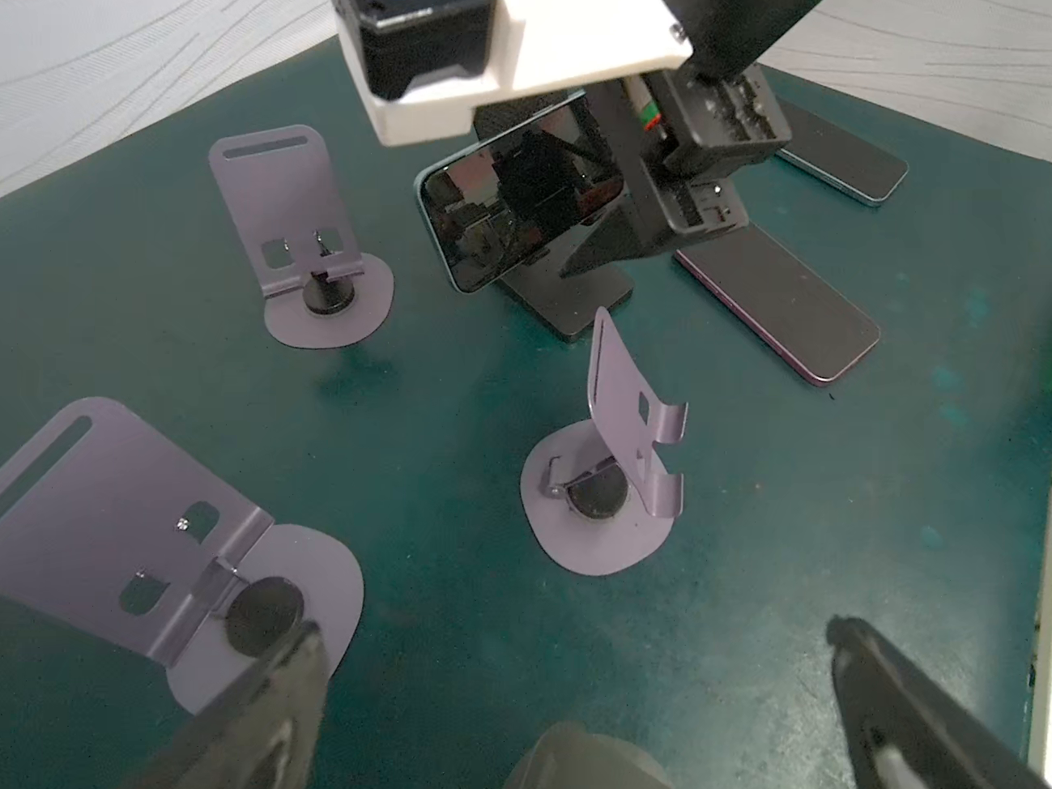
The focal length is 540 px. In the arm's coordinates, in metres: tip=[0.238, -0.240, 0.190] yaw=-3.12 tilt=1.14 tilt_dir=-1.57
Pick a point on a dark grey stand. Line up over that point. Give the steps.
Dark grey stand: at (592, 787)
Spot straight below the gripper: (559, 720)
Gap right in the picture ≈ 0.010 m
Gap up in the picture ≈ -0.014 m
Picture right, in the arm's axes = (cos(yaw), sin(yaw)) = (cos(-3.12), sin(-3.12)) = (-1.000, -0.022)
Picture up, in the arm's axes = (-sin(yaw), cos(yaw)) = (0.022, -1.000)
Move = gap right × picture right + gap up × picture up = 0.010 × (-1.000, -0.022) + (-0.014) × (0.022, -1.000) = (-0.010, 0.014) m
New position = tip + move = (0.238, -0.240) + (-0.010, 0.014) = (0.228, -0.226) m
Length of the move = √((-0.010)² + 0.014²) = 0.017 m
Lined up already (within 0.02 m)? 0.017 < 0.02, so yes
